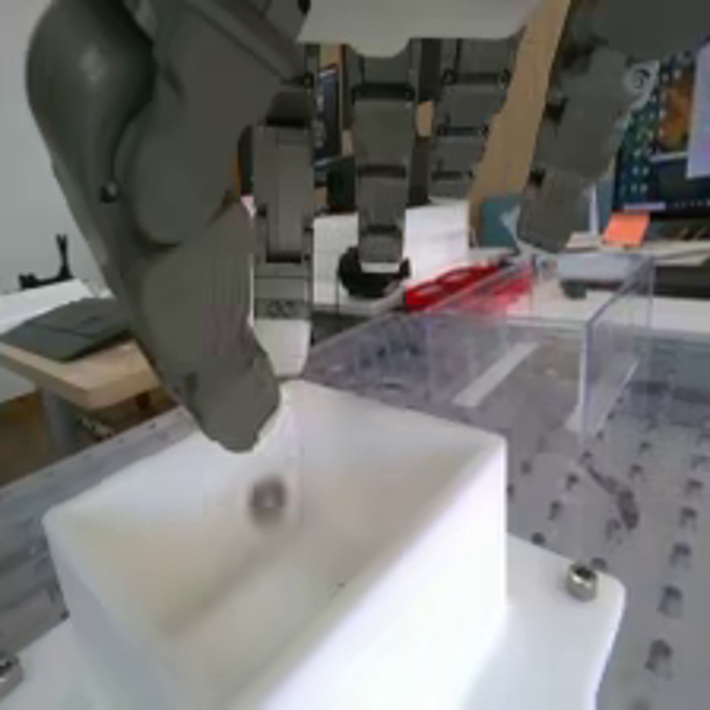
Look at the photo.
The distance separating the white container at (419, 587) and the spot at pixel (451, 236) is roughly 134.1cm.
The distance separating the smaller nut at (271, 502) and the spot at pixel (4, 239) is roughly 300.3cm.
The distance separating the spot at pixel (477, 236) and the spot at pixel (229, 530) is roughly 291.0cm.
